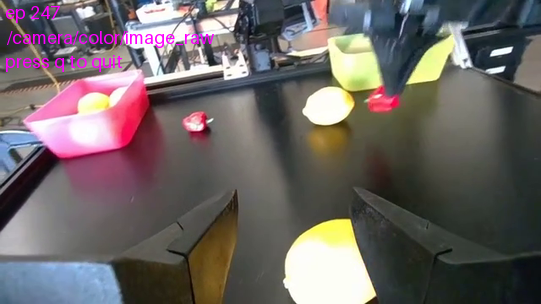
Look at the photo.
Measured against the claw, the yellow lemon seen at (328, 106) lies right.
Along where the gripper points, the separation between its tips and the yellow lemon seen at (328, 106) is 279 mm.
